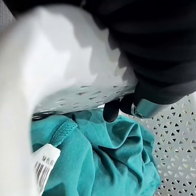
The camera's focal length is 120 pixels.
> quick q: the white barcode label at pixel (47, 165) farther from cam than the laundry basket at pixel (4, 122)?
yes
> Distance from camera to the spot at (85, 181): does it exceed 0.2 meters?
no
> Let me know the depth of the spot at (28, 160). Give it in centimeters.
about 4.7 centimeters
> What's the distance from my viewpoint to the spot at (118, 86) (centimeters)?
about 7.4 centimeters
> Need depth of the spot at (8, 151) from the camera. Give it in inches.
about 1.6 inches
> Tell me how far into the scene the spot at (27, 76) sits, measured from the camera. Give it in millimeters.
about 46 millimeters
